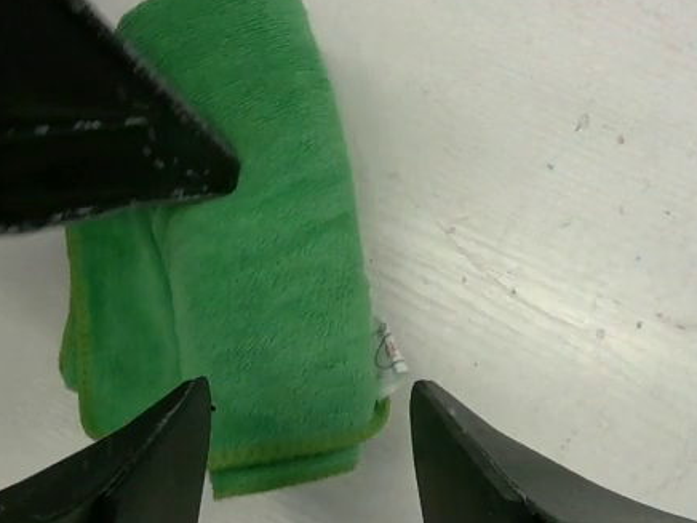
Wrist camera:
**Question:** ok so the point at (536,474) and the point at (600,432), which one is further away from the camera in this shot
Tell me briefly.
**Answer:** Looks like the point at (600,432).

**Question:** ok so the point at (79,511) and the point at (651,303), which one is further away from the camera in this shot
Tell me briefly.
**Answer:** Looks like the point at (651,303).

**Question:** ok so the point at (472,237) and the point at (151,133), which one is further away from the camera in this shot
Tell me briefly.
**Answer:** Looks like the point at (472,237).

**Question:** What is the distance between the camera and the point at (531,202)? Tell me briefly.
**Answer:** Roughly 239mm.

